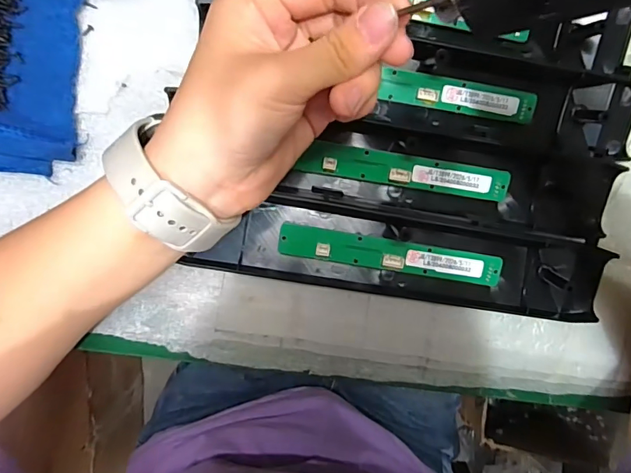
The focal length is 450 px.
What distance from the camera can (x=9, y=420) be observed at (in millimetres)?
610

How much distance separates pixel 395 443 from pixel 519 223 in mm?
269

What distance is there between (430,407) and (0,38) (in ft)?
1.563

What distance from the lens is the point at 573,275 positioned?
0.925 feet

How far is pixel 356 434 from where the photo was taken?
41.5 centimetres

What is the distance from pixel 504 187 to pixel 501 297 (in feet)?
0.233

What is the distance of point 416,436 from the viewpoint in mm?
468

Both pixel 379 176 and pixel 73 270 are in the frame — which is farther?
pixel 379 176

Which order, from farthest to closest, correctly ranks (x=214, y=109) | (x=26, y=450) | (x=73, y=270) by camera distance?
1. (x=26, y=450)
2. (x=73, y=270)
3. (x=214, y=109)

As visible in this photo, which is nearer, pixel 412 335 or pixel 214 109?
pixel 214 109

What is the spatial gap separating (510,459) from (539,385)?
87.0 centimetres

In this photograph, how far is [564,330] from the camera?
0.284m

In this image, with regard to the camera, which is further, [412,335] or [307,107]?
[412,335]

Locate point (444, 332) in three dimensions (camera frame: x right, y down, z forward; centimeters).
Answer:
(8.5, 6.3, 28.7)

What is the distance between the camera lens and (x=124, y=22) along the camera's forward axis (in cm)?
27.6

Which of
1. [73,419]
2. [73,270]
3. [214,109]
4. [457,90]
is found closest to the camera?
[214,109]

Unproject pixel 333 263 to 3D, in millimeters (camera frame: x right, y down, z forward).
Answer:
(12, 16, 278)

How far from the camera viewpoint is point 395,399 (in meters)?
0.474

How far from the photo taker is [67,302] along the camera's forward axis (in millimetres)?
219

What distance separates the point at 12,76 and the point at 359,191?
0.687ft

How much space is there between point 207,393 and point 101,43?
332 millimetres

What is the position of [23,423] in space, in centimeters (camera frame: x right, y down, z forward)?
(-38.4, 24.7, 62.7)

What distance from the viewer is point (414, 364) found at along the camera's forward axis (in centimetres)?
29.0
